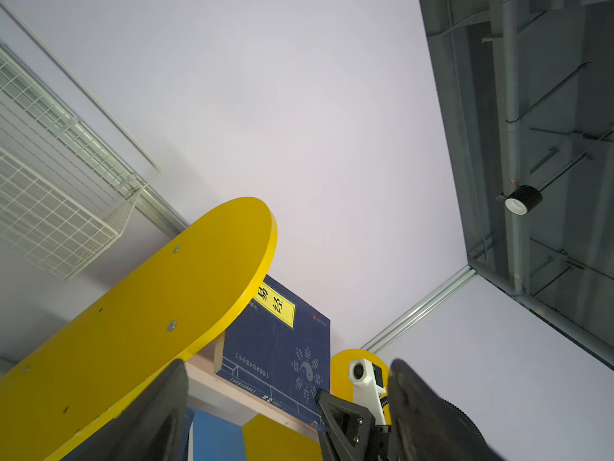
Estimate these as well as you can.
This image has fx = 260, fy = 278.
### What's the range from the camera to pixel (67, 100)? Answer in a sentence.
That's 32.6 centimeters.

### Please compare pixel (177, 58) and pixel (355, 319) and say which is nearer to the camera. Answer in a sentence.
Pixel (177, 58) is nearer the lens.

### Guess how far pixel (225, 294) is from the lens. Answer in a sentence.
The depth is 23.7 centimeters.

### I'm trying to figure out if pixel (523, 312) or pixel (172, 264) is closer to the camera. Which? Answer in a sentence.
It looks like pixel (172, 264) is nearer.

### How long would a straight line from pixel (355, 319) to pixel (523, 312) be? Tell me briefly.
Roughly 45.6 centimeters.

